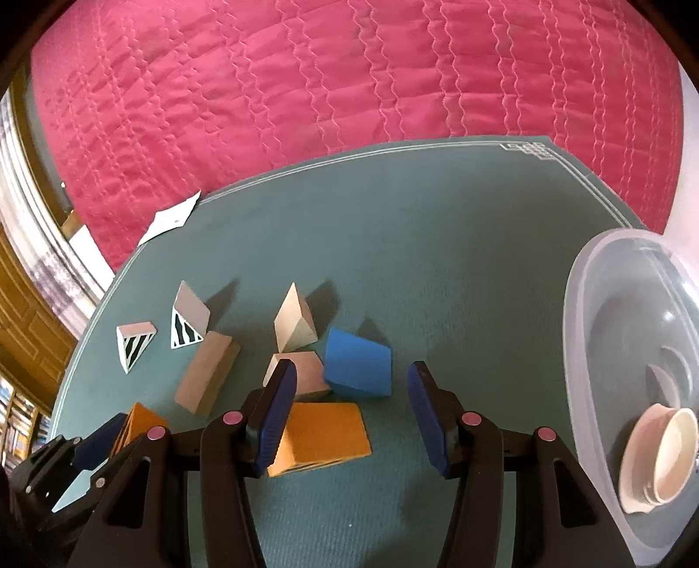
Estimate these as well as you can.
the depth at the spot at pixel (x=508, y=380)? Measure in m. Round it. I'd estimate 0.12 m.
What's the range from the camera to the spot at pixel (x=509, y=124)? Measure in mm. Its depth is about 309 mm.
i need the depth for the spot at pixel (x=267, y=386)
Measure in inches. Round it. I'd estimate 4 in.
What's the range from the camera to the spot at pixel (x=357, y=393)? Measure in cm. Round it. It's about 13 cm away.
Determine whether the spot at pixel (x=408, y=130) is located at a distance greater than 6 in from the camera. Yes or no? Yes
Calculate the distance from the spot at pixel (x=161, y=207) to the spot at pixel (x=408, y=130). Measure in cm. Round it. roughly 53 cm
